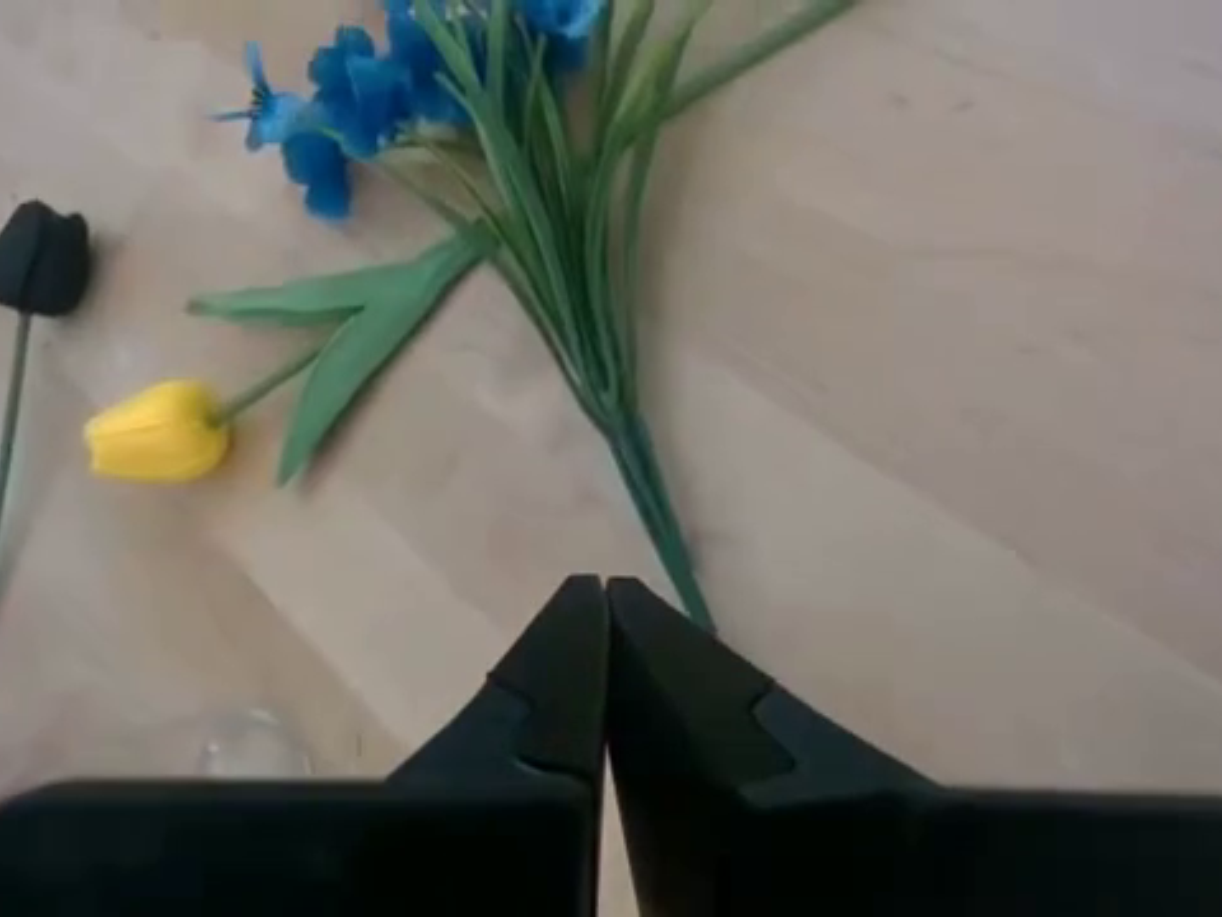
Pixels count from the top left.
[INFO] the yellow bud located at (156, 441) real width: 1.2 in
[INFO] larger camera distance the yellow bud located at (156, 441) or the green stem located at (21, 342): the green stem
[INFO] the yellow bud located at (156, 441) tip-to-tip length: 1.7 in
